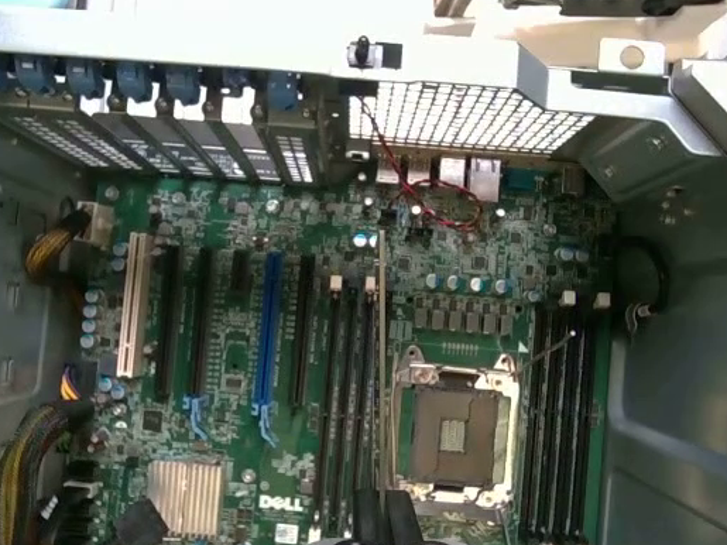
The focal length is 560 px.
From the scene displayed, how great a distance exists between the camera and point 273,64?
19.5cm

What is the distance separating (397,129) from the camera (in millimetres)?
293

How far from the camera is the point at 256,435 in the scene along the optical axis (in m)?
0.333

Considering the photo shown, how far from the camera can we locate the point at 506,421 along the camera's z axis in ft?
1.106

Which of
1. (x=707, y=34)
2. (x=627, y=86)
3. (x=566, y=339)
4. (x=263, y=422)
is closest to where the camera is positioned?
(x=627, y=86)

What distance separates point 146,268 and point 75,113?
113mm

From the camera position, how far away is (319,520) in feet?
1.065

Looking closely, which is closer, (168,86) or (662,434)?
(168,86)

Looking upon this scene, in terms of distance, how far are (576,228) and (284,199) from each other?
0.181m

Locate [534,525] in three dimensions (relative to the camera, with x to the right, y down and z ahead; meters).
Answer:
(0.103, 0.152, 0.329)

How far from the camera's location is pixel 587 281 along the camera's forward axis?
1.135 feet

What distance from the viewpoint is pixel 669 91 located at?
215mm

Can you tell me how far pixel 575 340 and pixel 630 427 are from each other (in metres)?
0.057

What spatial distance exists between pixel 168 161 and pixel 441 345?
0.630 feet

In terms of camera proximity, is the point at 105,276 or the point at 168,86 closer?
the point at 168,86

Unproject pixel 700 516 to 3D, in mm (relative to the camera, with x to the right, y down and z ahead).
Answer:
(149, 108, 245)

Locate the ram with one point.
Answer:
[380, 377]

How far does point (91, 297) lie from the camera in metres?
0.328
